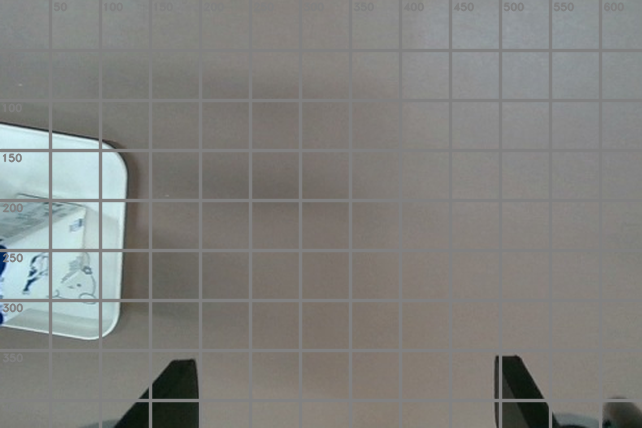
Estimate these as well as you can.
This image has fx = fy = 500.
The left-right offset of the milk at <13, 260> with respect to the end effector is 293 mm left.
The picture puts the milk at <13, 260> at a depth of 416 mm.
